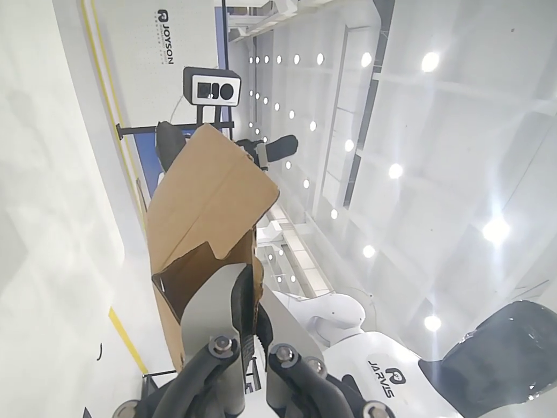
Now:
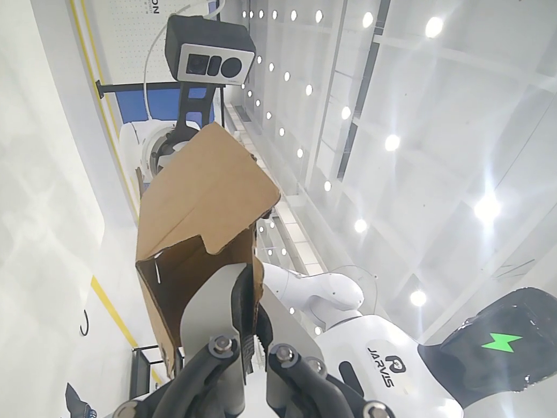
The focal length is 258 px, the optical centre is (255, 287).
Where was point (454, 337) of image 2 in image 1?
[455, 351]
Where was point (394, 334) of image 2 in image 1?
[396, 349]
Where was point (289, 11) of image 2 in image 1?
[292, 55]
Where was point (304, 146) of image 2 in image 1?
[310, 177]
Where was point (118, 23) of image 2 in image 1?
[138, 73]
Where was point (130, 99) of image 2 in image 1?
[146, 140]
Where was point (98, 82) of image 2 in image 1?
[118, 125]
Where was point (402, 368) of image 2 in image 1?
[402, 380]
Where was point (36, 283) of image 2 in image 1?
[67, 300]
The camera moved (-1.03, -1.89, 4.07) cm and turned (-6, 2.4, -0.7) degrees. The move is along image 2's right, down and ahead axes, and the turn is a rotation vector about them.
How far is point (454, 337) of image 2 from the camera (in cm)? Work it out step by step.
In image 1: (455, 351)
Lens distortion: too large to triangulate
Depth ≈ 51.4 cm
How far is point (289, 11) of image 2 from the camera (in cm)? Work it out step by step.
In image 1: (292, 55)
Lens distortion: too large to triangulate
Depth ≈ 541.0 cm
